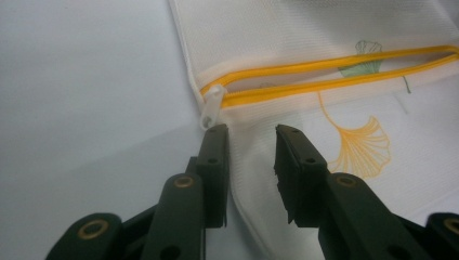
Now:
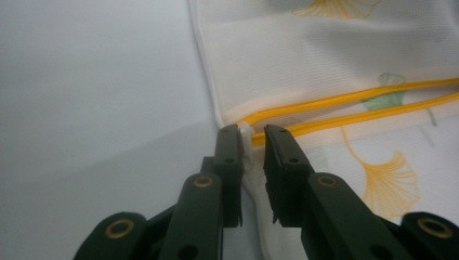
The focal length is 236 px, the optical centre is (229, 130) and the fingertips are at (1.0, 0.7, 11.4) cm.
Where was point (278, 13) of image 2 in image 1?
out of view
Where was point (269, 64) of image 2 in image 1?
[246, 27]
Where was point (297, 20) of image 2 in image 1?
out of view
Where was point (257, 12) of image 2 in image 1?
out of view
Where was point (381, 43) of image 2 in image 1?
[360, 8]
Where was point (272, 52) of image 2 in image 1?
[249, 15]
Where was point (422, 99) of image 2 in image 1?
[398, 67]
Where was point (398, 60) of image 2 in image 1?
[378, 25]
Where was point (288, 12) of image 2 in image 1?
out of view
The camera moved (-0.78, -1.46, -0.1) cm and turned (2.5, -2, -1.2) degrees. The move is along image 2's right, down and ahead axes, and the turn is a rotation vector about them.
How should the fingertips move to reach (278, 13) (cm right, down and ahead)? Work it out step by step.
Match in image 1: out of view, so can't triangulate
Depth by eye ~ 14.3 cm
Right of the camera = (x - centre x) * depth / focal length = (278 - 229) * 14.3 / 236 = 3.0 cm
Down from the camera = (y - centre y) * depth / focal length = (13 - 130) * 14.3 / 236 = -7.1 cm
Offset = (right, down, depth) - fingertips = (3.0, -7.1, 14.3) - (1.0, 0.7, 11.4) = (2.0, -7.8, 2.9) cm
Between the fingers? no
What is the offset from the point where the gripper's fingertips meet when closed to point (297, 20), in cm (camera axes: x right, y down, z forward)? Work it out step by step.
Match in image 1: out of view, so can't triangulate
Depth by eye ~ 14.1 cm
Right of the camera = (x - centre x) * depth / focal length = (297 - 229) * 14.1 / 236 = 4.1 cm
Down from the camera = (y - centre y) * depth / focal length = (20 - 130) * 14.1 / 236 = -6.6 cm
Offset = (right, down, depth) - fingertips = (4.1, -6.6, 14.1) - (1.0, 0.7, 11.4) = (3.1, -7.3, 2.7) cm
Between the fingers? no
